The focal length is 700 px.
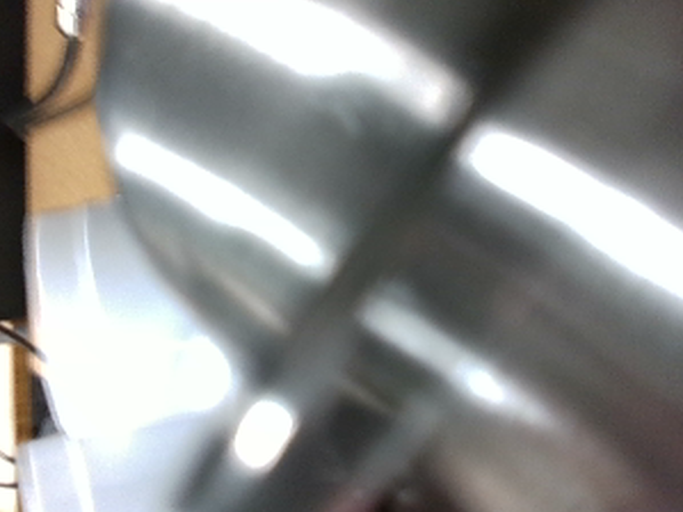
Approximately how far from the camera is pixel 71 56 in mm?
469

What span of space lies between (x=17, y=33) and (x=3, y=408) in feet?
1.233

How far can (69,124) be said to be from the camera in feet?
1.924

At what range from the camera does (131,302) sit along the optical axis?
0.584 ft

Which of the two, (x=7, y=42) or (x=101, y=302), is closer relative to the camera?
(x=101, y=302)

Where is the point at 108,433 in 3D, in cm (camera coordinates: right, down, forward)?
(-6.4, 4.9, 19.5)

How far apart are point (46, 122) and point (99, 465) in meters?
0.456

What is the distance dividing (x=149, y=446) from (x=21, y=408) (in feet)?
2.036

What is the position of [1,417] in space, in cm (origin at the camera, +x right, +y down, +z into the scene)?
(-35.4, 16.8, 73.8)

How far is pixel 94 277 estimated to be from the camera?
0.585ft

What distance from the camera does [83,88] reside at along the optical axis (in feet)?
1.753

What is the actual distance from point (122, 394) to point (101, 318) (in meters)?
0.022

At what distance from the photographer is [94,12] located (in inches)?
17.95

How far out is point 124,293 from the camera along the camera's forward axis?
0.178 meters

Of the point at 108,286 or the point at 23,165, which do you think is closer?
the point at 108,286

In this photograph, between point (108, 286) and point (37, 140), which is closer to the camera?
point (108, 286)

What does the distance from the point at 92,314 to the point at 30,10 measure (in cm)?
54.5

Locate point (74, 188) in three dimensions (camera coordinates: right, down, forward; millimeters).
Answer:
(-225, -57, 595)

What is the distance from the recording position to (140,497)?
0.199 meters

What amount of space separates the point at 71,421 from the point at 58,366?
1.9 centimetres

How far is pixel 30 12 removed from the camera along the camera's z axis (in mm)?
623
